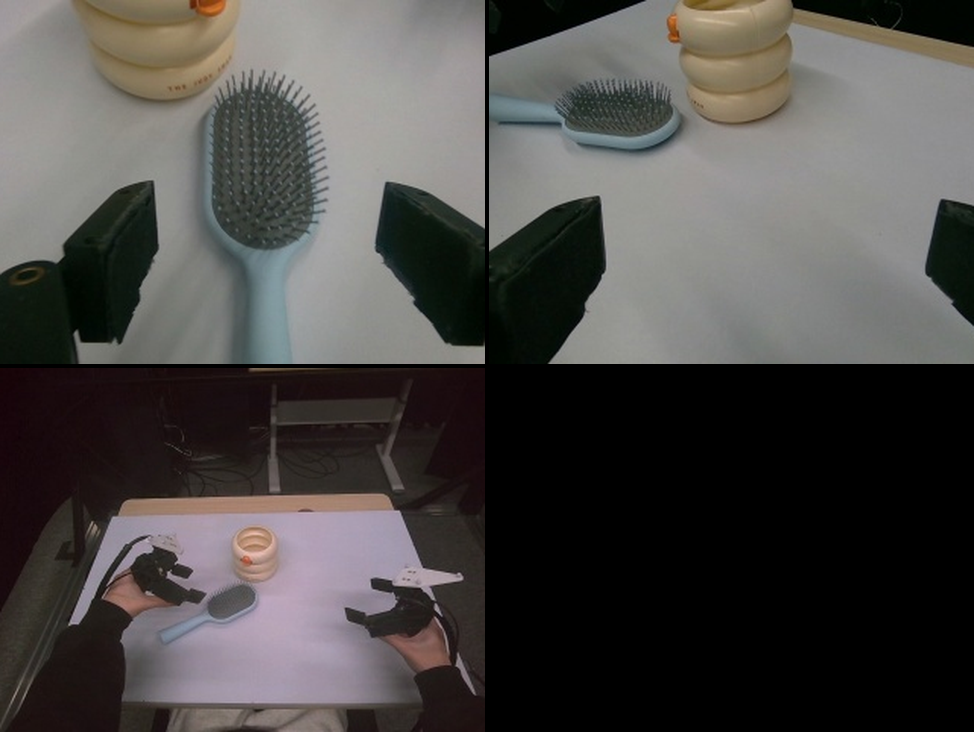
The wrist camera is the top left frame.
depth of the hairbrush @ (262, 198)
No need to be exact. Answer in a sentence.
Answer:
I'd say 19 centimetres.
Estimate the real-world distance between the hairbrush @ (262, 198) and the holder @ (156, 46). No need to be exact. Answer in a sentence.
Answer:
I'd say 10 centimetres.
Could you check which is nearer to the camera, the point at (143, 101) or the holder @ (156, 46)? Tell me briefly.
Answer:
The holder @ (156, 46).
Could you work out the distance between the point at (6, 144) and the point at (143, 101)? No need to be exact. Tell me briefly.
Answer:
Close to 9 centimetres.
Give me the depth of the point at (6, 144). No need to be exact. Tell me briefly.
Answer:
Somewhere near 21 centimetres.
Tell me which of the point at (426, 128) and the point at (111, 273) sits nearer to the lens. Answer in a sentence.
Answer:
The point at (111, 273) is closer.
